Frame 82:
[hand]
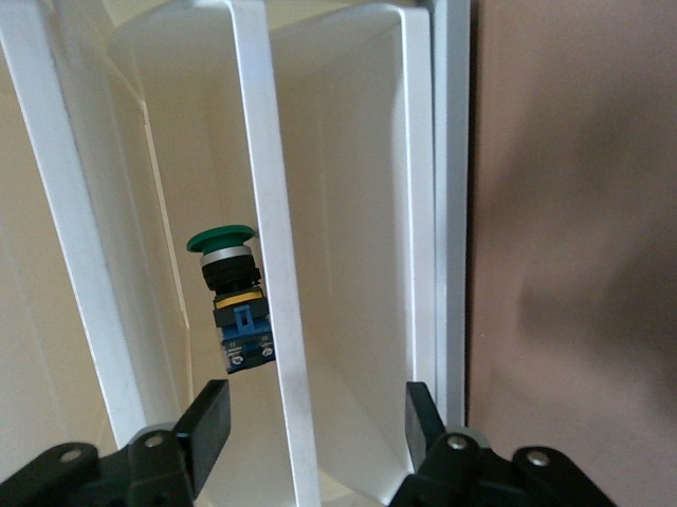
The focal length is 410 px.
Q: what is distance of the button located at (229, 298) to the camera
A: 20 centimetres
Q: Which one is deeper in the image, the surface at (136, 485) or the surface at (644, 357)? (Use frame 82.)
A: The surface at (644, 357)
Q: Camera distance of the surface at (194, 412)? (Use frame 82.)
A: 13 centimetres
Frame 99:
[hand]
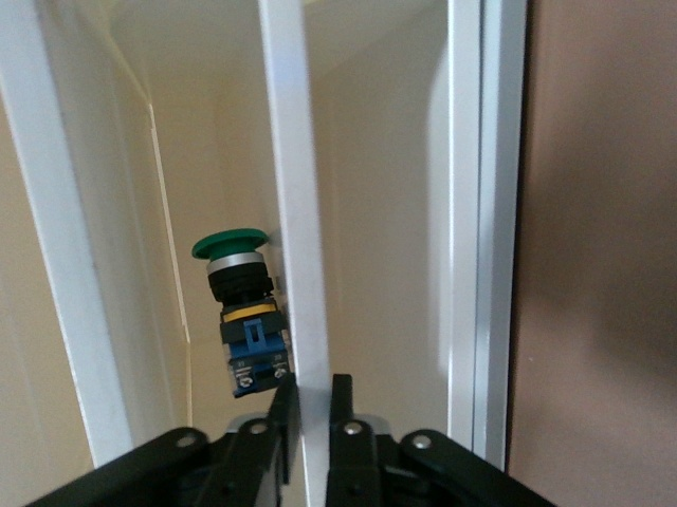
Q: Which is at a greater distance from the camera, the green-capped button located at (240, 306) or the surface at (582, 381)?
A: The green-capped button located at (240, 306)
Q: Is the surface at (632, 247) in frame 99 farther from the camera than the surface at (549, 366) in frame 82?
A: No
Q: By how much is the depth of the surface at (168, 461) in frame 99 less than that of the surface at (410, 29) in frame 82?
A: 6 centimetres
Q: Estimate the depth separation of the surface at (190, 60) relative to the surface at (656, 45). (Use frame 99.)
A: 15 centimetres
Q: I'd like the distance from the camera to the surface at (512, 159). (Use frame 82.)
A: 16 centimetres
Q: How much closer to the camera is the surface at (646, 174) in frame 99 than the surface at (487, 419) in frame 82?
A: 9 centimetres
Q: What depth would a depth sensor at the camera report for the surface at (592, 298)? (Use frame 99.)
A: 14 centimetres
